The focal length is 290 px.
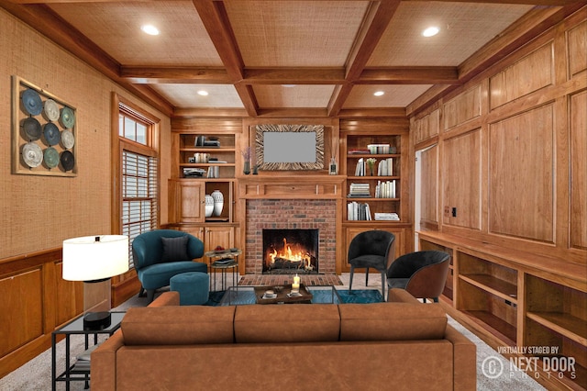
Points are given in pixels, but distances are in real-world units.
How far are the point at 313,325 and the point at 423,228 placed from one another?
389 centimetres

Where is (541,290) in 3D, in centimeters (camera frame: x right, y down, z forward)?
(197, 75, 234)

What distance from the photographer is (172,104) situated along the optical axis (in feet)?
16.2

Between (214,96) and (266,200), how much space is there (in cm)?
187

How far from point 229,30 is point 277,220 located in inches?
124

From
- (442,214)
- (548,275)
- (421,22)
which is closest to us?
(548,275)

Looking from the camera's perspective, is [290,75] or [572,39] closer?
[572,39]

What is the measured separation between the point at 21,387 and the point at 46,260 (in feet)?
3.24

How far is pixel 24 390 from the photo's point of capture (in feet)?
6.77

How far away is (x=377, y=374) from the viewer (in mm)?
1430

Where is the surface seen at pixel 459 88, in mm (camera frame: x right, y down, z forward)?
(2071, -1329, 3664)

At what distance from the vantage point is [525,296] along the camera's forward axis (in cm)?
233

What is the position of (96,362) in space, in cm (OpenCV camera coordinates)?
(-91, 77, 137)

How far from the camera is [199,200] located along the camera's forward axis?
17.1 feet

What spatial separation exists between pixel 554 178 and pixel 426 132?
7.88 feet

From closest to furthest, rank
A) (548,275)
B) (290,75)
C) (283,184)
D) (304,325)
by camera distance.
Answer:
1. (304,325)
2. (548,275)
3. (290,75)
4. (283,184)

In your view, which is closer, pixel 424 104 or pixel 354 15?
pixel 354 15

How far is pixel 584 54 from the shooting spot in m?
2.15

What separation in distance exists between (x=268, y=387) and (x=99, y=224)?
115 inches

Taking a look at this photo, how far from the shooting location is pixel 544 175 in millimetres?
2467

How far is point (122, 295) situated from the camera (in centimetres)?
382

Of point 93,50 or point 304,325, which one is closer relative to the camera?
point 304,325

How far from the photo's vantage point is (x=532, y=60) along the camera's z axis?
2596 mm
